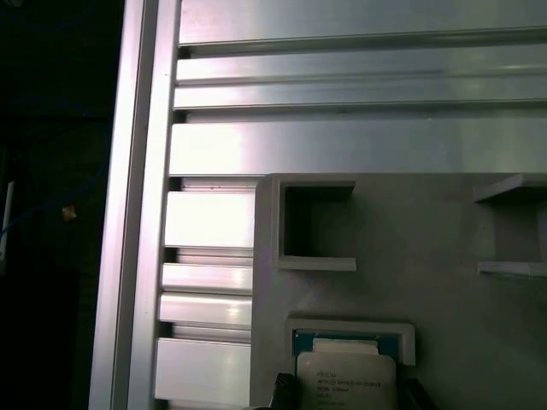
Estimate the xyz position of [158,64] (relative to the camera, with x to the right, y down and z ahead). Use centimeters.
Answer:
(-6.7, -8.4, 19.4)

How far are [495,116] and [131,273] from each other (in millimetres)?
210

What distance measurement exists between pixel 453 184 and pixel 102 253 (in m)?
0.188

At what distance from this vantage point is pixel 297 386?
125mm

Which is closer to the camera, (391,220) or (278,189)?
(278,189)

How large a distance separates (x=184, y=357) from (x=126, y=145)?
0.395 ft

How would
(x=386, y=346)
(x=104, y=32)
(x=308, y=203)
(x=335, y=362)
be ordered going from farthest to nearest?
(x=104, y=32) > (x=308, y=203) > (x=386, y=346) > (x=335, y=362)

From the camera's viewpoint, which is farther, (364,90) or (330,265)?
(364,90)

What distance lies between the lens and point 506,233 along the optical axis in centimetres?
16.0

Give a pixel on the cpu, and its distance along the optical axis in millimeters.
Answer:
[346, 376], 121 millimeters

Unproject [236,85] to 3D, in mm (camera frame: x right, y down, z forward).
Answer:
(-21, -70, 191)

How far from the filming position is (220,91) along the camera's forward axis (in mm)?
191

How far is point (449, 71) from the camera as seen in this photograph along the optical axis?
0.177m

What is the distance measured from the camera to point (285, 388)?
126 mm

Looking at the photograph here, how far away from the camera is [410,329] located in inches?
5.92

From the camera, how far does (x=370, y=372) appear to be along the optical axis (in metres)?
0.120

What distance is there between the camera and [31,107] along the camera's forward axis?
1076 mm
